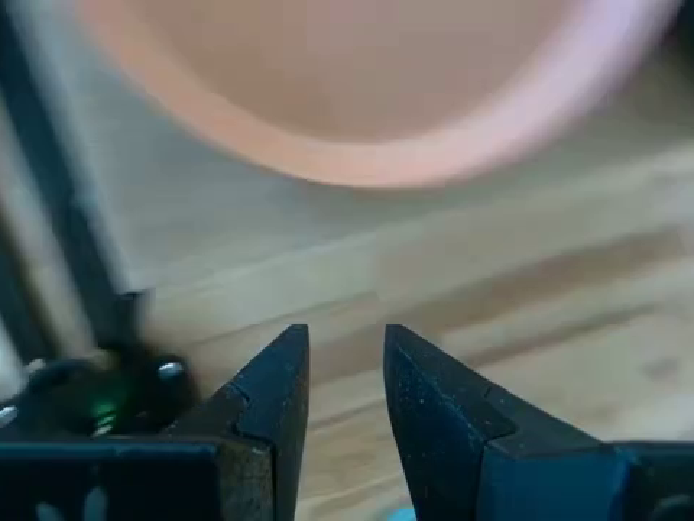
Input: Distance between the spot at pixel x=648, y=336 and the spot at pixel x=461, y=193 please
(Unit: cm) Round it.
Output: My estimate is 25 centimetres.
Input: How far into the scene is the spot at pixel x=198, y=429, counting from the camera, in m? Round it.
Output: It's about 0.06 metres away.
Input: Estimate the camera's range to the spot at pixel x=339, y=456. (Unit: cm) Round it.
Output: Around 40 centimetres.
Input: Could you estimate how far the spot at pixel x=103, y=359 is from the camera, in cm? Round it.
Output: The camera is 30 centimetres from the spot at pixel x=103, y=359.
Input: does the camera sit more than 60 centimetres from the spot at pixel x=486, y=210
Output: nope
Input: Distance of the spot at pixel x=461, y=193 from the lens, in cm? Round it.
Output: It's roughly 35 centimetres from the lens.
